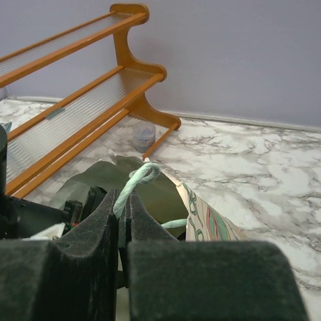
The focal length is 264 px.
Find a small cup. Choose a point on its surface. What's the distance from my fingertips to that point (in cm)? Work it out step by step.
Where the fingertips would meet: at (122, 194), depth ≈ 14.9 cm
Small cup: at (144, 137), depth ≈ 64.9 cm
Forward = object depth - fingertip depth = 64.9 - 14.9 = 50.0 cm
Right of the fingertips ≈ 3.3 cm
Down from the fingertips ≈ -7.8 cm
Distance = √(forward² + right² + down²) = √(50.0² + 3.3² + (-7.8)²) = 50.7 cm
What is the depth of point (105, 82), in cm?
66.1
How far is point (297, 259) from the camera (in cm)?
43.3
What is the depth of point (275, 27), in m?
0.582
